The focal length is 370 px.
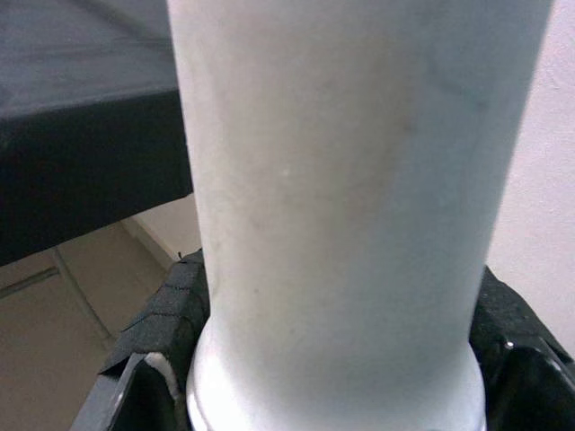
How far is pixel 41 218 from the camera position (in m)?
0.253

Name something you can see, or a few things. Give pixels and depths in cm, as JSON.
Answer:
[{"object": "leg", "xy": [349, 206], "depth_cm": 4.8}]

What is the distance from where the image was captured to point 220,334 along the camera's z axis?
61 millimetres

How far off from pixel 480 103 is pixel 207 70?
3.4 cm

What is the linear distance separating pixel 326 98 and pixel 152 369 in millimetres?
51

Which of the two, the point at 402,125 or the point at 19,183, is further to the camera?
the point at 19,183

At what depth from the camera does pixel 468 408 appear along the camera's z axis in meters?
0.061

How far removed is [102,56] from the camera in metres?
0.344

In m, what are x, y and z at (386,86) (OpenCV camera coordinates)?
(0.011, -0.015, 0.041)

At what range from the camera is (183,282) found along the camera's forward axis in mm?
77

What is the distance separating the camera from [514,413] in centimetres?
6.2

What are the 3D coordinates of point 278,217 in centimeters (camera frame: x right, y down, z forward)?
(-0.2, 0.0, 5.0)

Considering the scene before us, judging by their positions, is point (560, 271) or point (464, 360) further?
point (560, 271)

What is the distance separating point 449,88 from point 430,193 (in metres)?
0.013

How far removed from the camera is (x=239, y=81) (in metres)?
0.044

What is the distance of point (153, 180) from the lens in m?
0.316

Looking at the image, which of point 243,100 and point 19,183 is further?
point 19,183

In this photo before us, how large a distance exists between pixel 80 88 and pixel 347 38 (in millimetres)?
318
